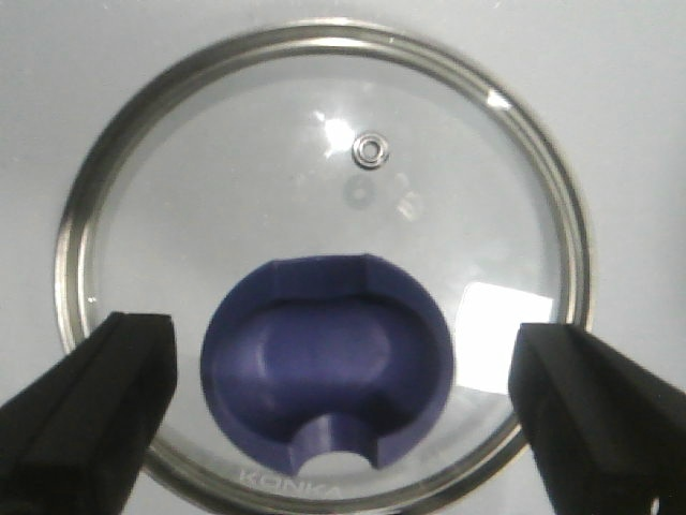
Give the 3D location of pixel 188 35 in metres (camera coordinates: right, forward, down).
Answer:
(-0.047, 0.160, -0.060)

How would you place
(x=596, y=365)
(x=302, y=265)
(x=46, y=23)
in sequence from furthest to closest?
(x=46, y=23) > (x=302, y=265) > (x=596, y=365)

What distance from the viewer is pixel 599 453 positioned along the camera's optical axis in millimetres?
72

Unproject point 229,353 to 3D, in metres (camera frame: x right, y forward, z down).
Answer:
(-0.028, 0.129, 0.029)

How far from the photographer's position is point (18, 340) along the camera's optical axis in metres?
0.179

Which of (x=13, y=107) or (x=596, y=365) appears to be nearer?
(x=596, y=365)

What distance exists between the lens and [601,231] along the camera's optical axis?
179 millimetres

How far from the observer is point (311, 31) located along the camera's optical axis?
160mm

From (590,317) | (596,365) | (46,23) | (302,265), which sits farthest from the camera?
(590,317)

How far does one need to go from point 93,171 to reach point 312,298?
0.089 m

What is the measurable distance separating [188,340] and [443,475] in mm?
104

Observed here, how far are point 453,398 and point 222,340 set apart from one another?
0.100m

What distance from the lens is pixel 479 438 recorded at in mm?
192

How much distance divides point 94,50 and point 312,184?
0.077 m

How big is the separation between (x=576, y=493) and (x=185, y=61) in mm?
147

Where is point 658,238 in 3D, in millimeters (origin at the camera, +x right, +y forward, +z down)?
(107, 180, 2)

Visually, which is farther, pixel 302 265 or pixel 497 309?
pixel 497 309

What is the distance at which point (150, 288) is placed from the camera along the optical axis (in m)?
0.178

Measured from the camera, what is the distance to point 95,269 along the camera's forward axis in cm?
17.6

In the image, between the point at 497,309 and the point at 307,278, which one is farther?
the point at 497,309

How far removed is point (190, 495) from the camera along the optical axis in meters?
0.184

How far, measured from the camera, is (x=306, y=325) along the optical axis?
0.433 ft

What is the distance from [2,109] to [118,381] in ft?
0.409
